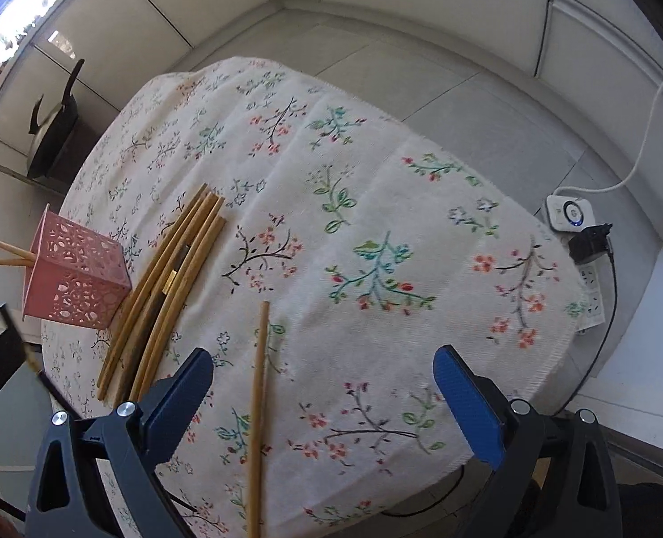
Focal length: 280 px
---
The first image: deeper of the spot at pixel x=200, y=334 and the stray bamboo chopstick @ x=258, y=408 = spot at pixel x=200, y=334
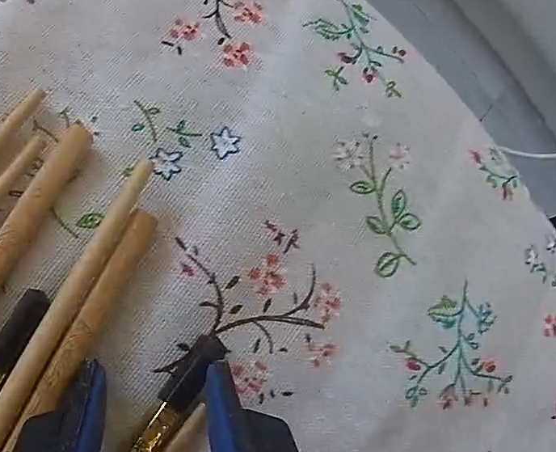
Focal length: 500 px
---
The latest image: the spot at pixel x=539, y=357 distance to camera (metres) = 0.17
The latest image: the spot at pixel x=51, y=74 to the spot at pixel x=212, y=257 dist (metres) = 0.07
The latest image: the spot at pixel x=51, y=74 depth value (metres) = 0.13
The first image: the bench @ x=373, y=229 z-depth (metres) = 0.15
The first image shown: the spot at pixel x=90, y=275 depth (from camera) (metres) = 0.16
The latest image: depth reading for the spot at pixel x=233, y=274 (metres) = 0.13
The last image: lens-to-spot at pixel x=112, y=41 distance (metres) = 0.14
